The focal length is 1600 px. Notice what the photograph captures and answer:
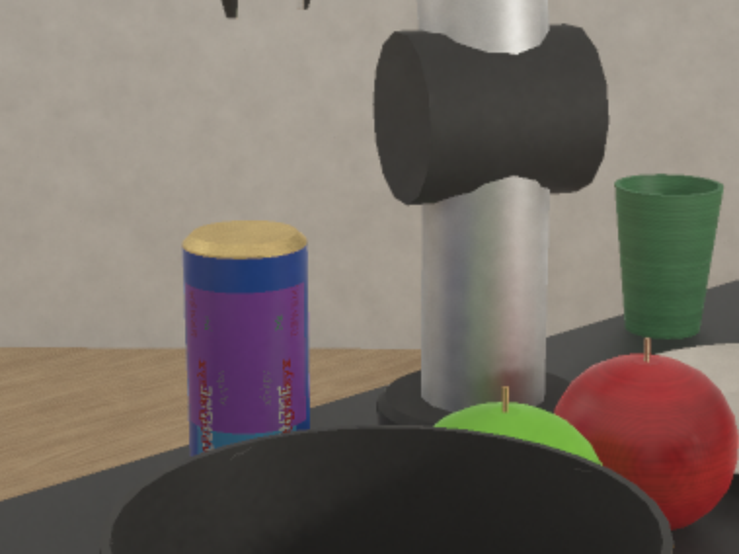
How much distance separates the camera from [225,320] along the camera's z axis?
0.661 metres

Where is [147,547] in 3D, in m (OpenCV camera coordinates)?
(-0.071, 0.087, 0.511)

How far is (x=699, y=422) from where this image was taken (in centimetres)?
66.7

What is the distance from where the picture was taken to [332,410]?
33.68 inches

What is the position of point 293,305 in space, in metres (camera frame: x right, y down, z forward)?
(-0.032, 0.012, 0.669)

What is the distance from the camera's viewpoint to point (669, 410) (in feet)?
2.184

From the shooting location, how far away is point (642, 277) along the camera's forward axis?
0.969m

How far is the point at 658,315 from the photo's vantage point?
972 millimetres

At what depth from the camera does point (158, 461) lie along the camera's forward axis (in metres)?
0.786

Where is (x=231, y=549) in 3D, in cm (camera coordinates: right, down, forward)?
(-4.8, 9.3, 54.7)

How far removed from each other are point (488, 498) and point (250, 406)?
14.9cm

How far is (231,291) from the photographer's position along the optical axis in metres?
0.657

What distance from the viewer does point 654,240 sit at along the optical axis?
0.957 meters
